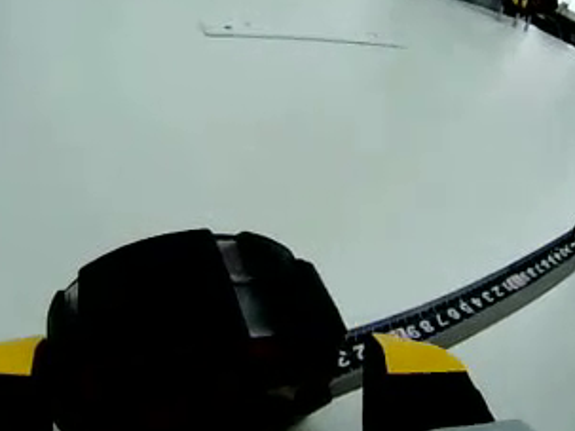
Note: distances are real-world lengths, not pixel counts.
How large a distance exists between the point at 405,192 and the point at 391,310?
4.14 inches

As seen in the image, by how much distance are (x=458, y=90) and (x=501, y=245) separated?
28.5 centimetres

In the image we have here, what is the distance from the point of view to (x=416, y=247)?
0.239 metres

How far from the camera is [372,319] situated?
7.70 inches

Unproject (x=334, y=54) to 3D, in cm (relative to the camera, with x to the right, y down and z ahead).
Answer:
(6.2, -19.3, 45.9)

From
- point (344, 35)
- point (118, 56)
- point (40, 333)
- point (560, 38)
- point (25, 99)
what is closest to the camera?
point (40, 333)

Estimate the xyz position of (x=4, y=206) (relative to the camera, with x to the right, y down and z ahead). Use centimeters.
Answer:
(-15.8, -0.1, 18.6)

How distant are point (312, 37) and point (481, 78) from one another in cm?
27.3

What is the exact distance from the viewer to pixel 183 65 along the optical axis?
14.00 inches

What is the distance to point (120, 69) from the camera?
0.328m

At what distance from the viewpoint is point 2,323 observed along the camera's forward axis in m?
0.141

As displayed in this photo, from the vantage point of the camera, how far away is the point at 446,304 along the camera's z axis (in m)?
0.198

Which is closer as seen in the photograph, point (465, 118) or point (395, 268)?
point (395, 268)

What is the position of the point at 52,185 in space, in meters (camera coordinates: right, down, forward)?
(-0.138, -0.015, 0.208)

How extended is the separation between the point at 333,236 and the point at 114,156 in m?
0.145

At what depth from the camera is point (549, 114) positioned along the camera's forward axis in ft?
1.668

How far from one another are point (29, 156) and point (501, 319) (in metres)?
0.310

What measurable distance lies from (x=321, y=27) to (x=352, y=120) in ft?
0.876

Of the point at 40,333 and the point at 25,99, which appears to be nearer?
the point at 40,333

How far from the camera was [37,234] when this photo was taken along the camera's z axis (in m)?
0.180

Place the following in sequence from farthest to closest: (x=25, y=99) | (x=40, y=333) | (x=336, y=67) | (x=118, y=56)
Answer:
(x=336, y=67)
(x=118, y=56)
(x=25, y=99)
(x=40, y=333)

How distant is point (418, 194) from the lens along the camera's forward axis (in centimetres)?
28.1

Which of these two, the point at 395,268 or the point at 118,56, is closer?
the point at 395,268
